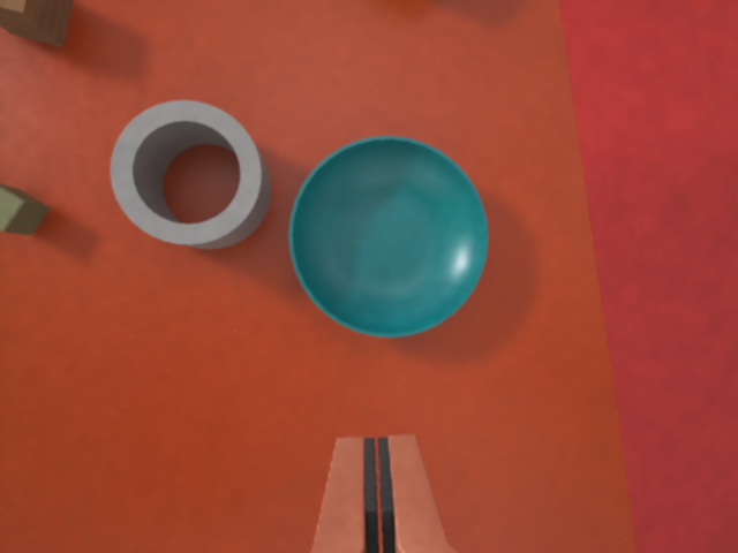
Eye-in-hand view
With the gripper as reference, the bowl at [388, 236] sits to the right.
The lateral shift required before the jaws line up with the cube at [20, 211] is 0.265 metres to the left.
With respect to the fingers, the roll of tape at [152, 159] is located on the left.
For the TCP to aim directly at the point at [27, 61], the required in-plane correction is 0.281 metres to the left and 0.162 metres up.
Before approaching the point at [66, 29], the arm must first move 0.251 metres to the left and 0.189 metres up.
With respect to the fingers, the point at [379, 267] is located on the right.
